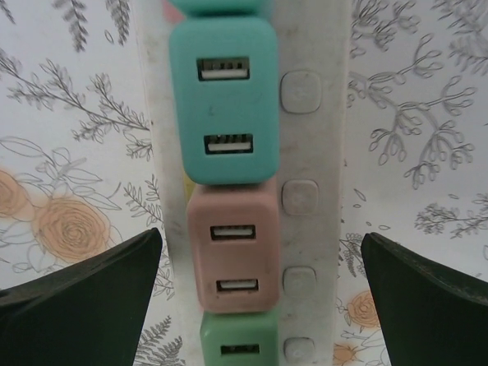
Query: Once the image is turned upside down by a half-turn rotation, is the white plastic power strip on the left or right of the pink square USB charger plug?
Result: Left
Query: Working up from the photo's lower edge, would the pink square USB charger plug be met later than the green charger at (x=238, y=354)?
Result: Yes
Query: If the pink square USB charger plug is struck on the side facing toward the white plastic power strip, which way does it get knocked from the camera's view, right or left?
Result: Left
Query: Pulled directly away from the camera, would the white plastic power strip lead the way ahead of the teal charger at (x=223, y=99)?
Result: Yes
